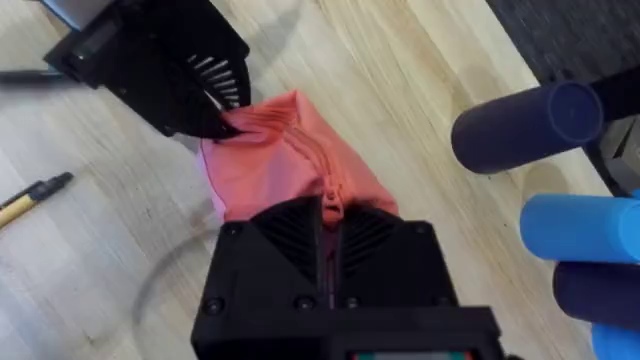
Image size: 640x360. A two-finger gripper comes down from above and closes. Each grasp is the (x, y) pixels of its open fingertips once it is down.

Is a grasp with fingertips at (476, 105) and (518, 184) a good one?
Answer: No

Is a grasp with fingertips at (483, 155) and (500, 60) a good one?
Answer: No

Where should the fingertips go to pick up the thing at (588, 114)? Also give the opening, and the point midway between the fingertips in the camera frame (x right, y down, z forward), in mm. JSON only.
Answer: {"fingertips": [[523, 78], [553, 167]], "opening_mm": 81, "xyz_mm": [184, -45, 315]}

